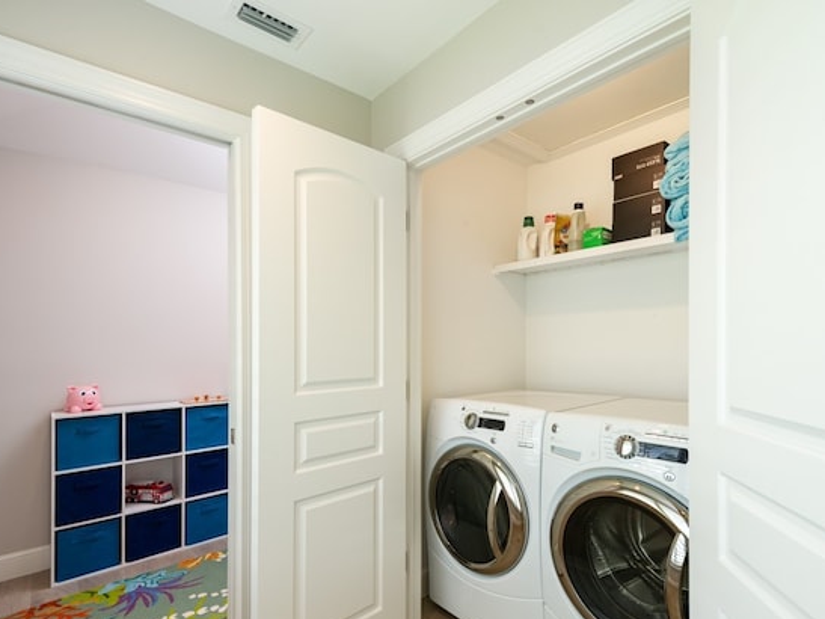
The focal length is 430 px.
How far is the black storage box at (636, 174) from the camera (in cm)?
187.7
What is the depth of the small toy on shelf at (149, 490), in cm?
274.4
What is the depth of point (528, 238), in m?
2.338
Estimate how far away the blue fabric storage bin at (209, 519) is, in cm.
291.0
